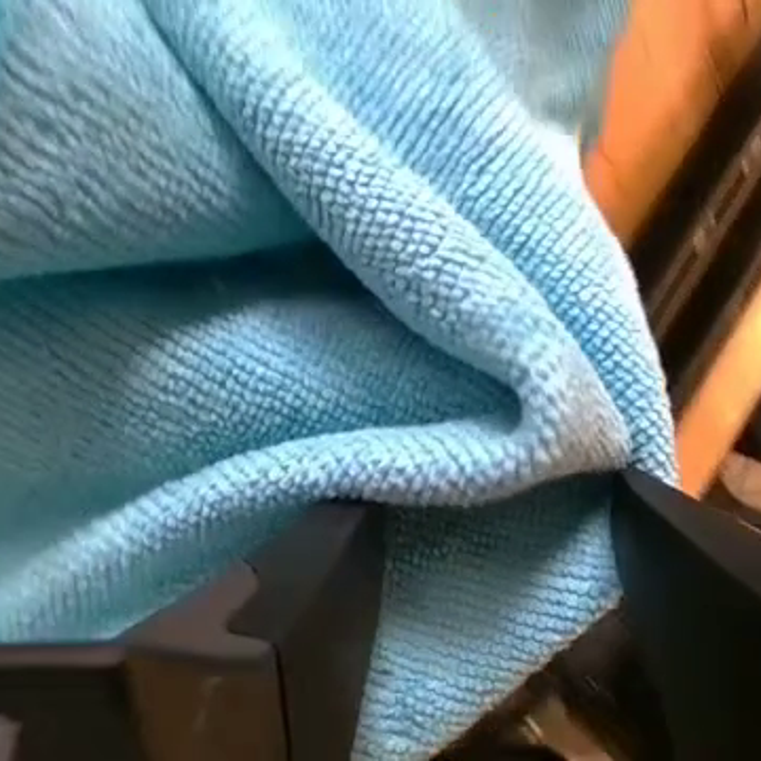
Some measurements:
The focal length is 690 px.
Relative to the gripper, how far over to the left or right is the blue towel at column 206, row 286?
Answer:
That's 4.7 cm left.
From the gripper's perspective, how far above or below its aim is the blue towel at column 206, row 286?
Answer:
That's 3.2 cm up, gripper frame.
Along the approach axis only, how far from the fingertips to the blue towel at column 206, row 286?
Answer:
Around 1.1 cm forward.
